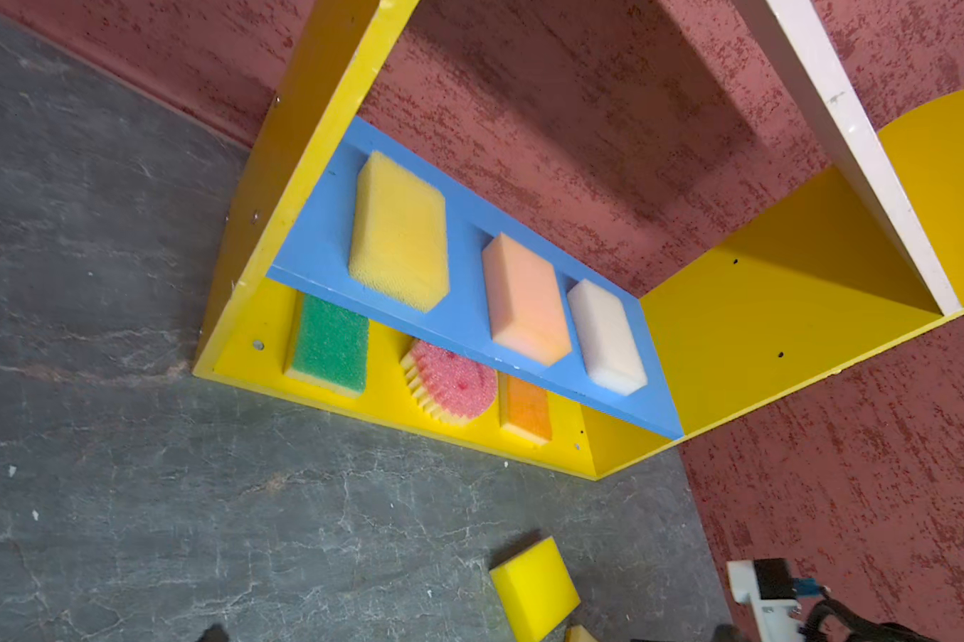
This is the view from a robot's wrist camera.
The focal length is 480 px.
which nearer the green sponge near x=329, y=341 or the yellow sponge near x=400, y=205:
yellow sponge
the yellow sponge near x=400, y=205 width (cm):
7.4
